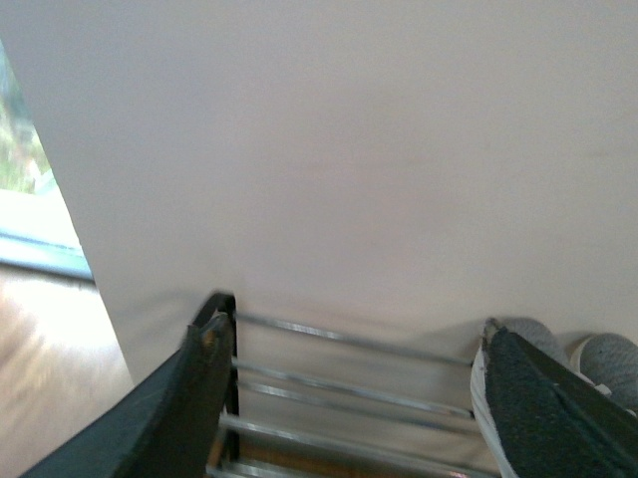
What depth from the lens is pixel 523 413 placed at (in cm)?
8.0

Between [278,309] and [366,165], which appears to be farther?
[278,309]

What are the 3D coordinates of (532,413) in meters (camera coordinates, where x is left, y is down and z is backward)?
(-0.042, 0.033, -0.077)

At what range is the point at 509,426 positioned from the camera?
3.40 inches

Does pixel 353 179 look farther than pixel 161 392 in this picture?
Yes

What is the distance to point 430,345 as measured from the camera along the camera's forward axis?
50.2 cm

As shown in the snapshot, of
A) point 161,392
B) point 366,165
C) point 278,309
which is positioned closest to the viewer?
point 161,392

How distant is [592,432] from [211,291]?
1.489 feet

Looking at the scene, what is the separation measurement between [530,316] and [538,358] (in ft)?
1.382

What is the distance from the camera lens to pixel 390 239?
16.00 inches

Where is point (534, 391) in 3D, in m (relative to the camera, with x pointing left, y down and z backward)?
(-0.042, 0.028, -0.076)

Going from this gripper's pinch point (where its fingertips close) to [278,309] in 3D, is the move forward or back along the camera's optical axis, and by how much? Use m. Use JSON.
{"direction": "forward", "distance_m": 0.389}

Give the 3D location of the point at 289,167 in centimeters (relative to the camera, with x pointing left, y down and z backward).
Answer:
(2.7, -7.1, -36.4)

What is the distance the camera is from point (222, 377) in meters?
0.092

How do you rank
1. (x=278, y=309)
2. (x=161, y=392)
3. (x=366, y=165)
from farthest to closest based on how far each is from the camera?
(x=278, y=309) → (x=366, y=165) → (x=161, y=392)

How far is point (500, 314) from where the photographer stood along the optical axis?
1.484ft

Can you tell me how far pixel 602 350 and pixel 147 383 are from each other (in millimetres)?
499

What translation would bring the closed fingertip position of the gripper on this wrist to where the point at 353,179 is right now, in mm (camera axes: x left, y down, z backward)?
(-23, -81, -264)

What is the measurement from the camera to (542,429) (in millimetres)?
75

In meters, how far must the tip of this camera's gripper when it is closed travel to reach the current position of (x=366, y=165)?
0.271

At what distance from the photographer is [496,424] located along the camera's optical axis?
0.089 m

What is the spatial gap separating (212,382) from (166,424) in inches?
0.76

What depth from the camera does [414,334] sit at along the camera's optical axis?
1.614 feet

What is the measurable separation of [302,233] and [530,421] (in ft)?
1.133

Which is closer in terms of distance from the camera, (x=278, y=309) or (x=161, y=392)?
(x=161, y=392)
